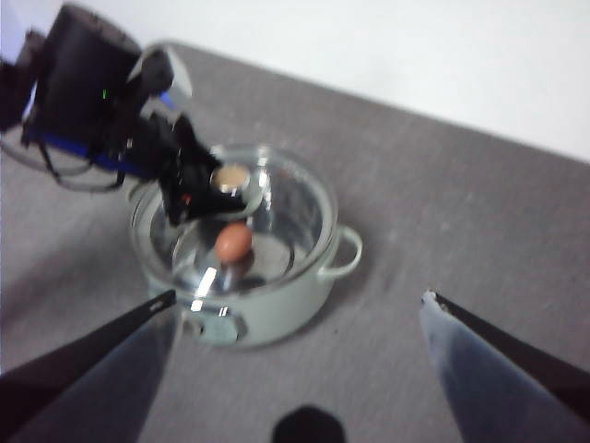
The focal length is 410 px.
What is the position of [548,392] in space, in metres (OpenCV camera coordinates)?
(0.046, 0.032, 0.077)

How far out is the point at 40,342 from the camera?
527mm

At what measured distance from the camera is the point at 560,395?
75mm

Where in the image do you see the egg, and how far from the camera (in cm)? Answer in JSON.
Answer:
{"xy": [235, 242], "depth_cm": 53.3}

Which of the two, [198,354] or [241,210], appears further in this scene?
[198,354]

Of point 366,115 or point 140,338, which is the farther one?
point 366,115

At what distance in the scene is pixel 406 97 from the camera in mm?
856

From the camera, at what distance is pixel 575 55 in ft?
2.14

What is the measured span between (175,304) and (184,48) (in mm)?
1052

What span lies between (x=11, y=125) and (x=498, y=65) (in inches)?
28.23

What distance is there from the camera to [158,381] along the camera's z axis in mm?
114

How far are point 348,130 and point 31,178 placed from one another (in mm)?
578

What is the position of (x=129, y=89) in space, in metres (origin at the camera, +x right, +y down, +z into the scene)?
(-0.151, -0.115, 0.366)

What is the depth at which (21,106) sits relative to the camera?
1.137ft

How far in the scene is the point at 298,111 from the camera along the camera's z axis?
860mm

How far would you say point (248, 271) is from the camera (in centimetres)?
55.7

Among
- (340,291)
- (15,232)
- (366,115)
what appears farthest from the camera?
(366,115)

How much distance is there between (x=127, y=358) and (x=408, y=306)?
508 millimetres
